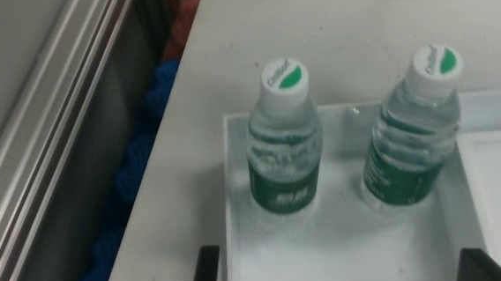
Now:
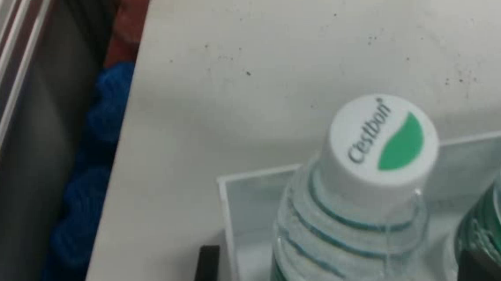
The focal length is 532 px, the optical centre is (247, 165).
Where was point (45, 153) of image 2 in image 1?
[113, 120]
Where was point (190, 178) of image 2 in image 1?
[210, 127]
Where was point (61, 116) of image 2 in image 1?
[126, 95]
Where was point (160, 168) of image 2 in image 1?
[192, 120]
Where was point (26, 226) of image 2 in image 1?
[97, 170]
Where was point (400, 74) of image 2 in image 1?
[359, 70]
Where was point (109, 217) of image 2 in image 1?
[157, 147]
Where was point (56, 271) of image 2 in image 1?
[115, 205]
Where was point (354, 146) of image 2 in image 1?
[270, 78]
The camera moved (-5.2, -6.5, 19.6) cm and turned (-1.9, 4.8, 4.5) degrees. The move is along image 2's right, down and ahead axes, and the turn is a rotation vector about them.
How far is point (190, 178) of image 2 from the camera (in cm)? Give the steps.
In image 1: (210, 127)
Lens distortion: small
Without the rotation = (210, 127) rotated by (1.9, -4.8, -4.5) degrees = (161, 114)
Disparity in y = 114 - 178 = -64 px
Pixels from centre = 114 - 165 = -51 px
Depth = (focal length * move down - pixels from centre * move ahead) / disparity = (532 * (-6.5) - (-51) * 19.6) / (-64) = (-3458 - (-999.6)) / (-64) = -2458.4 / (-64) = 38.4 cm
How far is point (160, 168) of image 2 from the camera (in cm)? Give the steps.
In image 1: (192, 120)
Lens distortion: small
Without the rotation = (192, 120) rotated by (1.9, -4.8, -4.5) degrees = (142, 108)
Disparity in y = 108 - 168 = -60 px
Pixels from centre = 108 - 165 = -57 px
Depth = (focal length * move down - pixels from centre * move ahead) / disparity = (532 * (-6.5) - (-57) * 19.6) / (-60) = (-3458 - (-1117.2)) / (-60) = -2340.8 / (-60) = 39.0 cm
